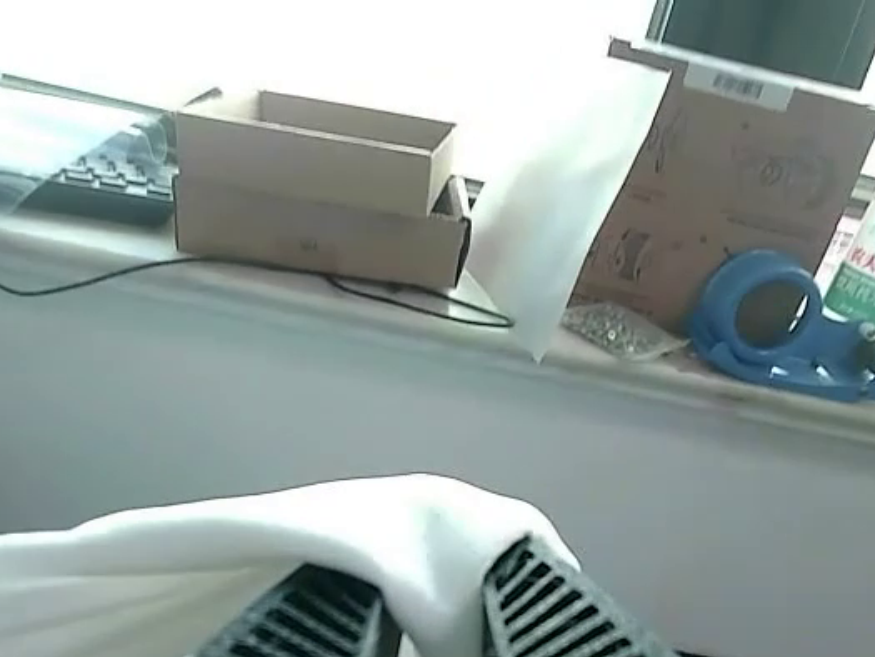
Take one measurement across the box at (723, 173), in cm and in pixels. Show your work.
Physical size ≈ 16.3 cm
Endpoints: (691, 310), (749, 67)
Apparent size = √((749 − 691)² + (310 − 67)²) = 250 px
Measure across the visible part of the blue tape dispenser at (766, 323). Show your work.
Physical size ≈ 13.9 cm
Endpoints: (710, 277), (857, 400)
Apparent size = √((857 − 710)² + (400 − 277)²) = 192 px
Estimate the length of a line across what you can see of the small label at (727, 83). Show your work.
Physical size ≈ 6.9 cm
Endpoints: (685, 73), (788, 99)
Apparent size = √((788 − 685)² + (99 − 73)²) = 106 px
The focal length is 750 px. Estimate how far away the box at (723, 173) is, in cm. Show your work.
Depth = focal length × physical size ÷ apparent size = 750 × 16.3 ÷ 250 = 48.9 cm
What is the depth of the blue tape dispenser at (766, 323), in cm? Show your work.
Depth = focal length × physical size ÷ apparent size = 750 × 13.9 ÷ 192 = 54.3 cm
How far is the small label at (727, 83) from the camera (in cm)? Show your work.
Depth = focal length × physical size ÷ apparent size = 750 × 6.9 ÷ 106 = 48.8 cm
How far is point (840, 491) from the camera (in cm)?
57.7
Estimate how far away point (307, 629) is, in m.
0.100
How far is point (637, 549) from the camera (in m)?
0.607
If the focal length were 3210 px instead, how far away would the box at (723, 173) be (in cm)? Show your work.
Depth = focal length × physical size ÷ apparent size = 3210 × 16.3 ÷ 250 = 209.3 cm
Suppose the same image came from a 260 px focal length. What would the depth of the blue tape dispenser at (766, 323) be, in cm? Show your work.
Depth = focal length × physical size ÷ apparent size = 260 × 13.9 ÷ 192 = 18.8 cm
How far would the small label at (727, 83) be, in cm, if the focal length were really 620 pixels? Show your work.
Depth = focal length × physical size ÷ apparent size = 620 × 6.9 ÷ 106 = 40.4 cm
